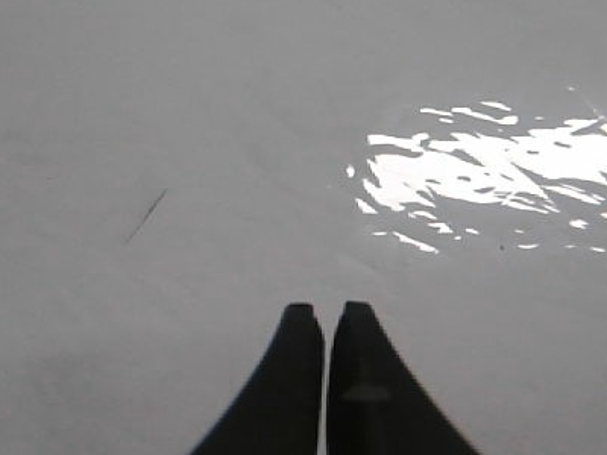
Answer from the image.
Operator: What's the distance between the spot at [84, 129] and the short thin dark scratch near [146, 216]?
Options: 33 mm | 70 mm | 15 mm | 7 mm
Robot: 33 mm
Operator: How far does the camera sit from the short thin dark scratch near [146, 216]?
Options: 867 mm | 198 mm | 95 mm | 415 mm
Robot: 198 mm
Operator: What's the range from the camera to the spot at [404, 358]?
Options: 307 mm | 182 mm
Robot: 182 mm
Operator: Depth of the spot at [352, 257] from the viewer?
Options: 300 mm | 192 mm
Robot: 192 mm
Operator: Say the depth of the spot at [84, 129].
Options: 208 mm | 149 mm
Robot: 208 mm
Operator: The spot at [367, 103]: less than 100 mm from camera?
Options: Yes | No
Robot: No
